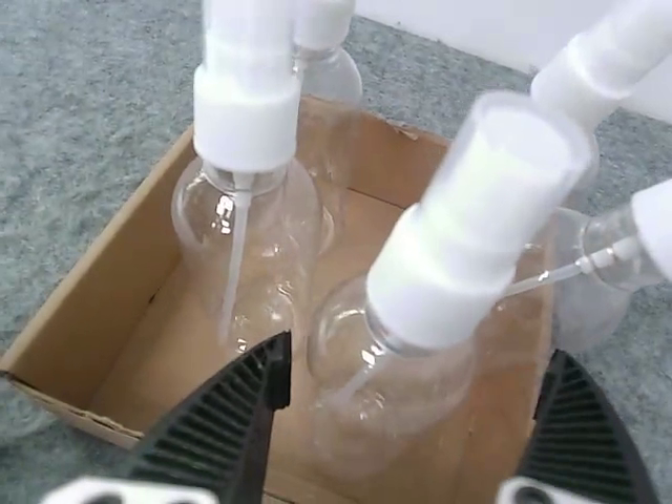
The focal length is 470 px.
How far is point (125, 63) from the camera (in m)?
0.28
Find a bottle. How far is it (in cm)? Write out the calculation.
Position in the image: (246, 204)
Opposite edges: (182, 175), (309, 175)
Apparent size = 309 - 182 = 127 px
True size: about 3.4 cm
Distance from the camera = focal length * true size / apparent size = 470 * 3.4 / 127 = 12.6 cm
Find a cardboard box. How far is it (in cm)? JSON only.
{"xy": [120, 343], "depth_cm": 18.1}
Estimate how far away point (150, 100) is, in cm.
26.5
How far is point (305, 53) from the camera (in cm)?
13.5
